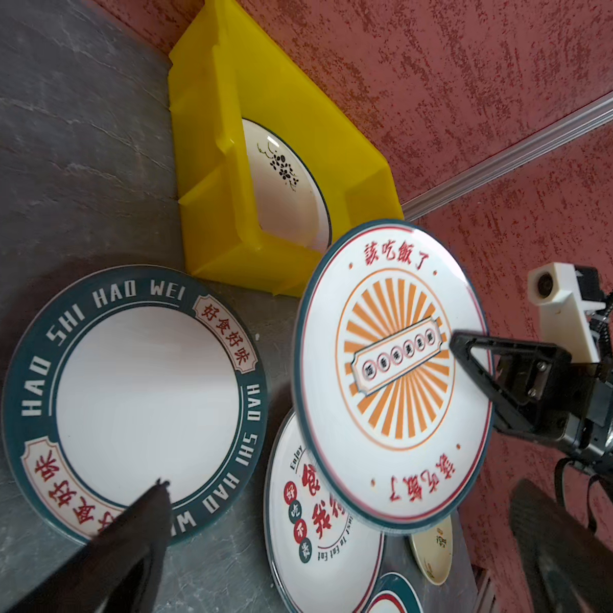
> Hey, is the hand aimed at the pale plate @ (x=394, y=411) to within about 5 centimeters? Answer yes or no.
no
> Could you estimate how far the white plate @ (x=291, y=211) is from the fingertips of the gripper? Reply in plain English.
The white plate @ (x=291, y=211) lies roughly 37.0 centimeters from the fingertips.
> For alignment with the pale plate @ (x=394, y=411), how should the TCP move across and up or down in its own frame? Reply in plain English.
To center the pale plate @ (x=394, y=411) on the tool axis, the gripper moves 3.4 centimeters to the right and 6.9 centimeters down.
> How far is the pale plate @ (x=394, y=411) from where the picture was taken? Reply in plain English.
As far as I can tell, the pale plate @ (x=394, y=411) is 22.0 centimeters from the camera.
